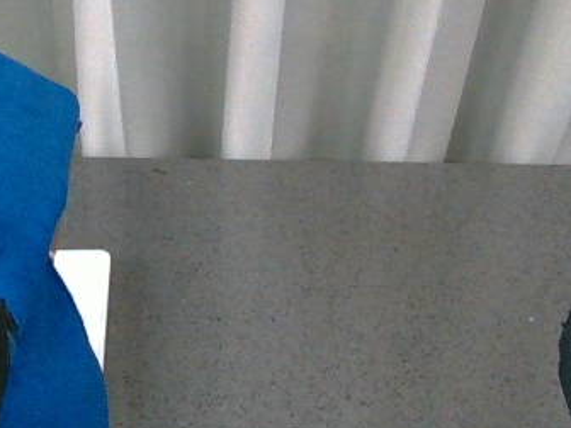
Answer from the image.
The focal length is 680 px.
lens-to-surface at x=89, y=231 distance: 57.7 centimeters
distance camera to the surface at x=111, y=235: 57.5 centimeters
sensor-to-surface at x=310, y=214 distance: 63.3 centimeters
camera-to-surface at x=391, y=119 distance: 71.4 centimeters
